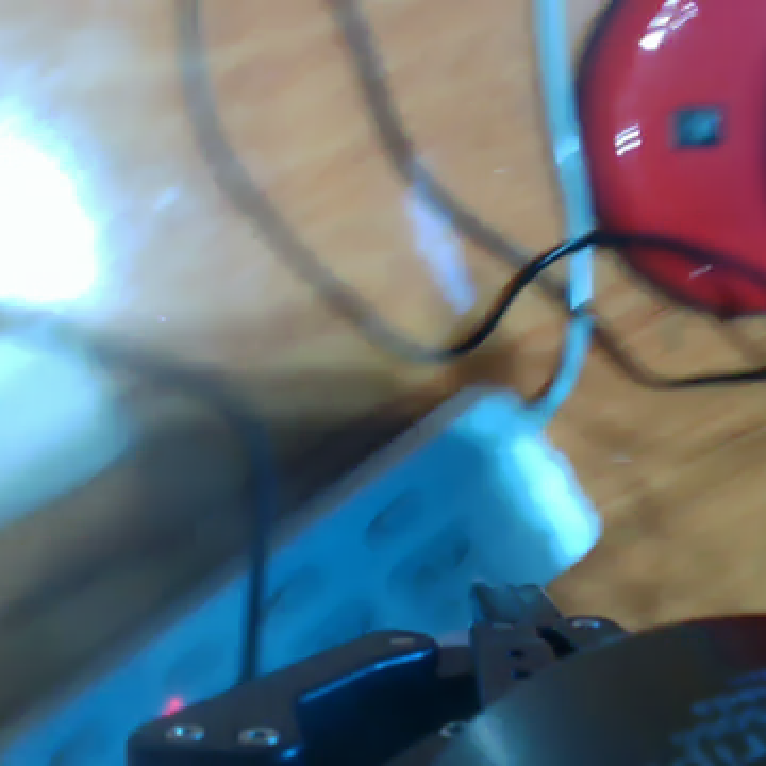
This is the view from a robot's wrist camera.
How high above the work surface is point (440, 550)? Its height is 0.029 m.
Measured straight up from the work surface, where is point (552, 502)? It's 0.030 m up.
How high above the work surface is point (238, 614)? It's 0.029 m up.
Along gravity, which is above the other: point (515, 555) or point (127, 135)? Point (515, 555) is higher.
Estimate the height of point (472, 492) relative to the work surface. Its height is 0.029 m.
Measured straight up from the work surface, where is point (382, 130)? It's 0.000 m up.
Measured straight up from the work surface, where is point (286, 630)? It's 0.029 m up.
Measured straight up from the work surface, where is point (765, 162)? It's 0.023 m up.
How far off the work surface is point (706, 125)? Its height is 0.023 m.
